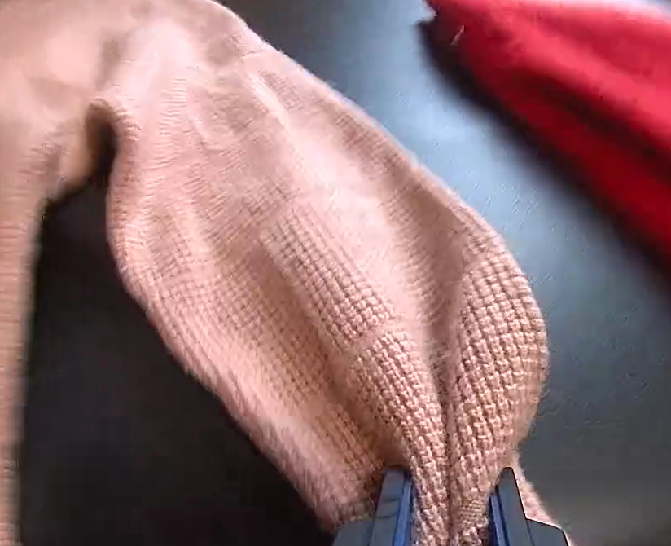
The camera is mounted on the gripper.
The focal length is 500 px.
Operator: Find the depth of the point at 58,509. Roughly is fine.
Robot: 14 cm
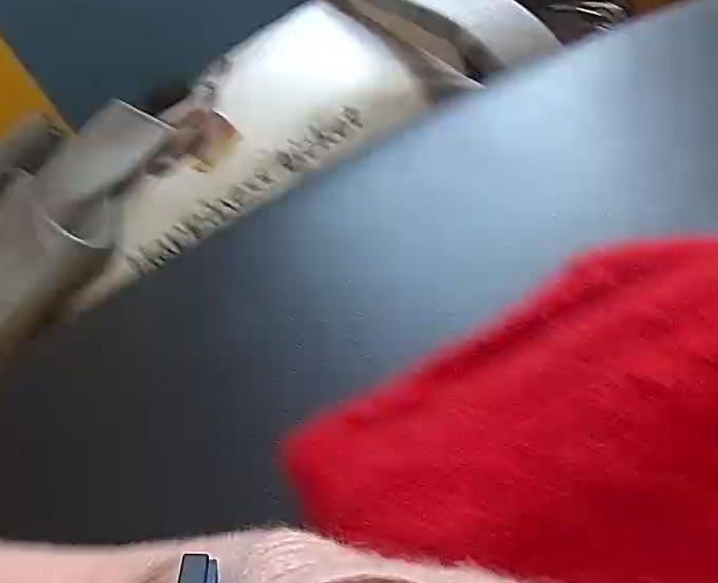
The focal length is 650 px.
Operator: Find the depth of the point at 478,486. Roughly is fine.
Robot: 18 cm
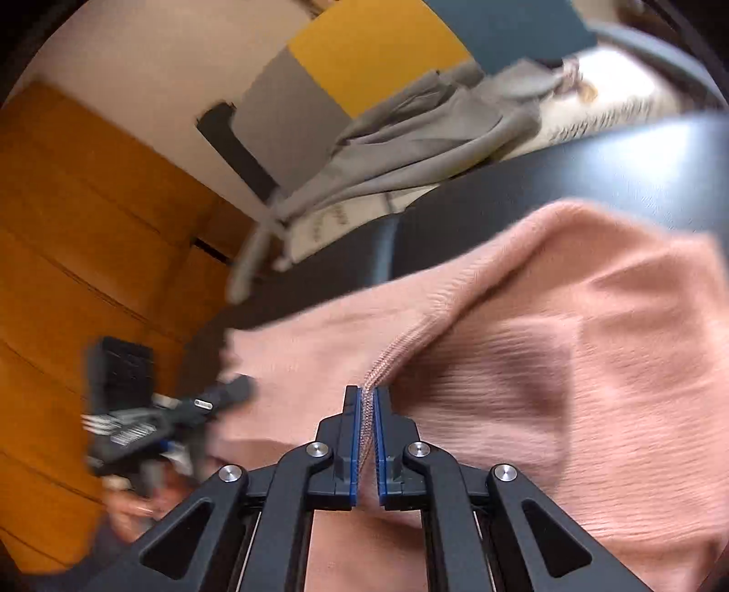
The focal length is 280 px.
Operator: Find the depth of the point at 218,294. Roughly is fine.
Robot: 110 cm
